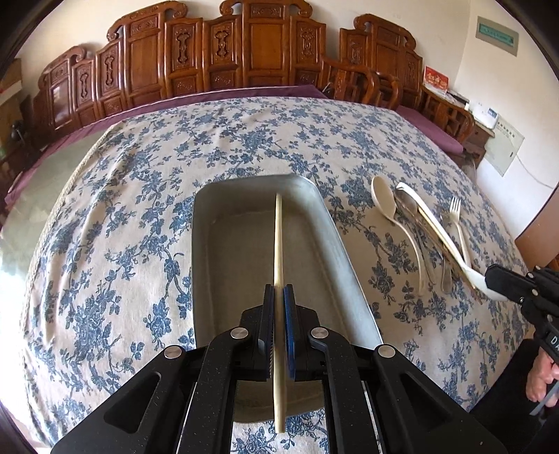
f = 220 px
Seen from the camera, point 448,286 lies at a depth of 210 millimetres.
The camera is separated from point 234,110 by 464 millimetres.
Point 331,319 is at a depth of 186 millimetres.
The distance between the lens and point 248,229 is 239 millimetres.
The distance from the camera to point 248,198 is 230 millimetres.
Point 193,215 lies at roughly 179 millimetres from the camera.
